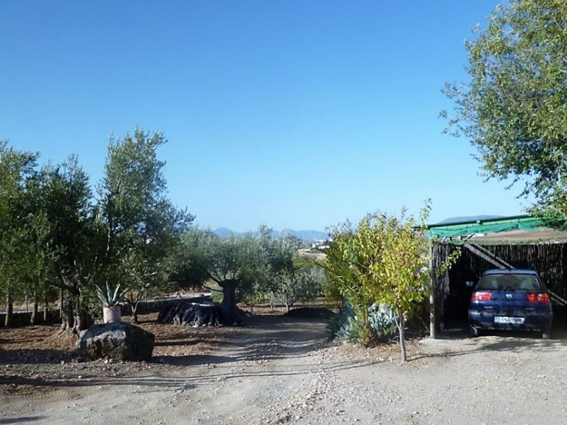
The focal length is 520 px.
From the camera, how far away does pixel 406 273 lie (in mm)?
9125

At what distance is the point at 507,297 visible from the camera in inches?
432

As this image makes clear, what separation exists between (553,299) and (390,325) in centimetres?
909

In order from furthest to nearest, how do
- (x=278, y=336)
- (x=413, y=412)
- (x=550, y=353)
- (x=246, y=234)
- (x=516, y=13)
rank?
(x=246, y=234)
(x=278, y=336)
(x=516, y=13)
(x=550, y=353)
(x=413, y=412)

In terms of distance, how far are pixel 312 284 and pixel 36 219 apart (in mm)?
18482

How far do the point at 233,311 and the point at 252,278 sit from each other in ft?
12.3

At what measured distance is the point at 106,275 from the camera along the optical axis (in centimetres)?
1328

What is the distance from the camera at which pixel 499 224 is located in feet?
46.0

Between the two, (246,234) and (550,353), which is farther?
(246,234)

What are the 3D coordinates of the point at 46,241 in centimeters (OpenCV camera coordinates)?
(-551, 68, 1213)

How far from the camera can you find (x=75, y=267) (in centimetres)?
1320

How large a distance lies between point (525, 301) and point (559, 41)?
5.18m

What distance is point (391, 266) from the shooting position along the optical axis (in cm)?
923

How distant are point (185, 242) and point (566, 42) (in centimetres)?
1821

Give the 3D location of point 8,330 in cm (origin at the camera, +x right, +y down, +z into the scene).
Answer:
(-884, 379, 1673)

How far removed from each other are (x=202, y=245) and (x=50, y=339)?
10.7 metres

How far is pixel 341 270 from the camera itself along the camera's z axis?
11.4 m

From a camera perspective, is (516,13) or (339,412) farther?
(516,13)

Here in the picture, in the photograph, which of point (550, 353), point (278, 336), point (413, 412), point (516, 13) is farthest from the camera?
point (278, 336)

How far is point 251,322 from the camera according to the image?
22219 millimetres

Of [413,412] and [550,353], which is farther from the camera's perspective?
[550,353]

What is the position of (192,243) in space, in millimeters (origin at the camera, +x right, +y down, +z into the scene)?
(-4302, 1478, 24609)

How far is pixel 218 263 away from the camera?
81.4ft
